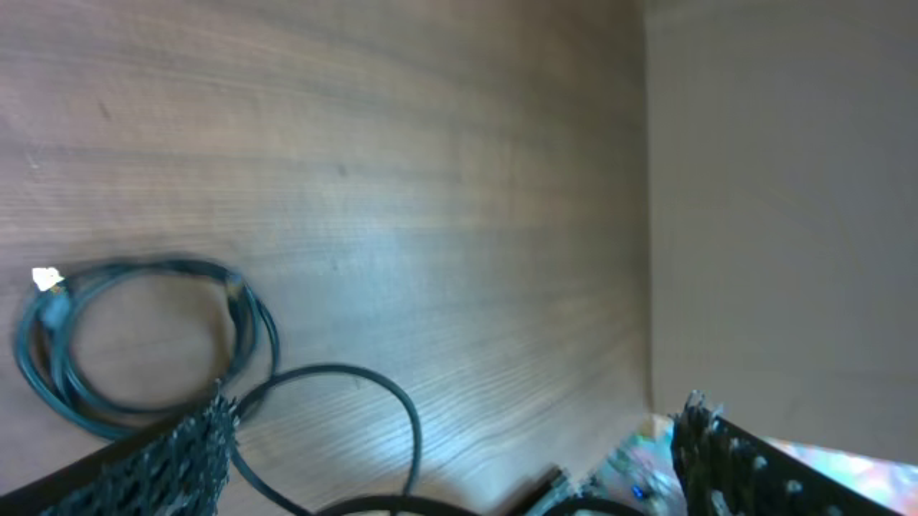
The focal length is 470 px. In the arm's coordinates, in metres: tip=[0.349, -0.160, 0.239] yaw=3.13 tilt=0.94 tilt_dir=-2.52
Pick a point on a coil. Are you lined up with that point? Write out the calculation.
Coil: pixel (129, 337)
Going straight down, the gripper lands at: (130, 325)
Error right in the picture: about 0.000 m
Error up in the picture: about -0.007 m
Picture right, in the arm's axes = (cos(yaw), sin(yaw)) = (cos(3.13), sin(3.13)) = (-1.000, 0.012)
Picture up, in the arm's axes = (-sin(yaw), cos(yaw)) = (-0.012, -1.000)
Move = error right * picture right + error up * picture up = 0.000 * (-1.000, 0.012) + (-0.007) * (-0.012, -1.000) = (0.000, 0.007) m
New position = tip + move = (0.349, -0.160) + (0.000, 0.007) = (0.349, -0.153) m
Length of the move = sqrt(0.000^2 + 0.007^2) = 0.007 m
Lined up (within 0.02 m)? 0.007 < 0.02, so yes
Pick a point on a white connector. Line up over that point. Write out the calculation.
White connector: pixel (46, 280)
Going straight down, the gripper lands at: (130, 325)
Error right in the picture: about -0.037 m
Error up in the picture: about 0.026 m
Picture right, in the arm's axes = (cos(yaw), sin(yaw)) = (cos(3.13), sin(3.13)) = (-1.000, 0.012)
Picture up, in the arm's axes = (-sin(yaw), cos(yaw)) = (-0.012, -1.000)
Move = error right * picture right + error up * picture up = -0.037 * (-1.000, 0.012) + 0.026 * (-0.012, -1.000) = (0.037, -0.026) m
New position = tip + move = (0.349, -0.160) + (0.037, -0.026) = (0.386, -0.186) m
Length of the move = sqrt(0.037^2 + (-0.026)^2) = 0.045 m
Lined up before moving (within 0.02 m)? 0.045 >= 0.02, so no
